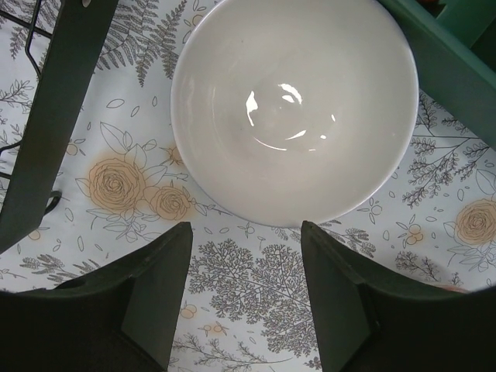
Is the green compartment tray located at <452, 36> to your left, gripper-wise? No
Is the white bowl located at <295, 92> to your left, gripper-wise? No
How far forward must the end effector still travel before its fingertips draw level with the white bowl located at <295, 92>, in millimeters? 97mm
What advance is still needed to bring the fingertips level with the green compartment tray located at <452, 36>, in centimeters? 4.0cm
